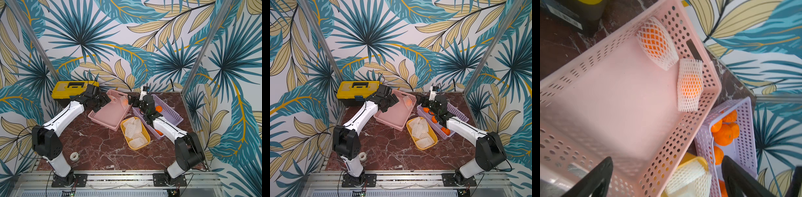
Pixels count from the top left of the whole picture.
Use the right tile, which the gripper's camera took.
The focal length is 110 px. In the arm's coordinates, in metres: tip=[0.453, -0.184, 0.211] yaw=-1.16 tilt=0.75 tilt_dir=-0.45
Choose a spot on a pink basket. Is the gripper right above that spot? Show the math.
Pink basket: pixel (615, 95)
Going straight down, the gripper lands at: (618, 121)
Offset right in the image: about -0.007 m
Offset up in the image: about 0.054 m
Image right, in the arm's axes = (cos(yaw), sin(yaw)) = (cos(-1.16), sin(-1.16)) = (0.399, -0.917)
Image up, in the arm's axes = (-sin(yaw), cos(yaw)) = (0.917, 0.399)
Move = offset right * image right + offset up * image up = -0.007 * (0.399, -0.917) + 0.054 * (0.917, 0.399) = (0.047, 0.028) m
New position = tip + move = (0.453, -0.184) + (0.047, 0.028) = (0.500, -0.156) m
Distance to move = sqrt(0.047^2 + 0.028^2) = 0.055 m
Lined up (within 0.02 m)? 0.055 >= 0.02, so no
